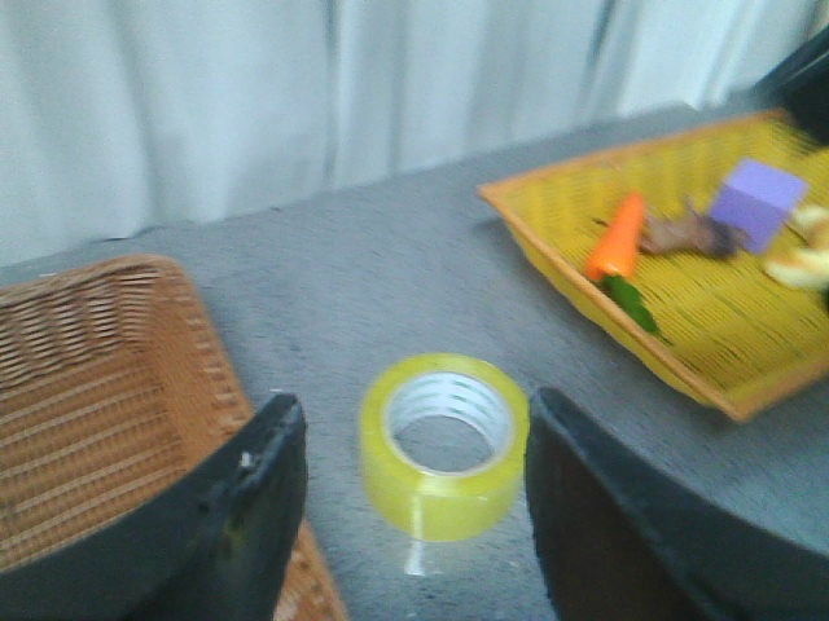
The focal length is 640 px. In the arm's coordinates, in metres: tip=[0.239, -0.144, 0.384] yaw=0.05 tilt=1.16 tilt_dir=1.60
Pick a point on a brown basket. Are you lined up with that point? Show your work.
Brown basket: pixel (110, 346)
Going straight down, the gripper lands: below the image
Offset right in the image: about -0.190 m
Offset up in the image: about 0.237 m
Image right, in the arm's axes = (cos(yaw), sin(yaw)) = (cos(0.05), sin(0.05)) = (0.999, 0.050)
Image up, in the arm's axes = (-sin(yaw), cos(yaw)) = (-0.050, 0.999)
Move = offset right * image right + offset up * image up = -0.190 * (0.999, 0.050) + 0.237 * (-0.050, 0.999) = (-0.202, 0.227) m
Target = tip + move = (0.239, -0.144) + (-0.202, 0.227) = (0.037, 0.083) m
Length of the move = sqrt((-0.202)^2 + 0.227^2) = 0.304 m
Lined up (within 0.02 m)? 0.304 >= 0.02, so no
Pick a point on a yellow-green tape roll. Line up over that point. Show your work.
Yellow-green tape roll: pixel (435, 505)
Going straight down, the gripper lands: below the image
Offset right in the image: about 0.036 m
Offset up in the image: about 0.116 m
Image right, in the arm's axes = (cos(yaw), sin(yaw)) = (cos(0.05), sin(0.05)) = (0.999, 0.050)
Image up, in the arm's axes = (-sin(yaw), cos(yaw)) = (-0.050, 0.999)
Move = offset right * image right + offset up * image up = 0.036 * (0.999, 0.050) + 0.116 * (-0.050, 0.999) = (0.030, 0.118) m
Target = tip + move = (0.239, -0.144) + (0.030, 0.118) = (0.269, -0.026) m
Length of the move = sqrt(0.030^2 + 0.118^2) = 0.122 m
Lined up already (within 0.02 m)? 0.122 >= 0.02, so no
